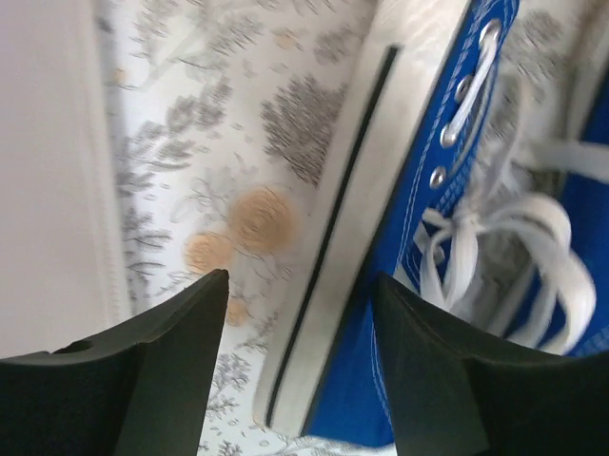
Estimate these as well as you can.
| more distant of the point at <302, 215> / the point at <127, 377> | point at <302, 215> |
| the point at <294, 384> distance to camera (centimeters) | 15.3 |
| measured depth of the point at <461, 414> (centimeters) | 6.6 |
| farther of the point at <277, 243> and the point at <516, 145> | point at <277, 243> |
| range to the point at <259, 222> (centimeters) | 21.5 |
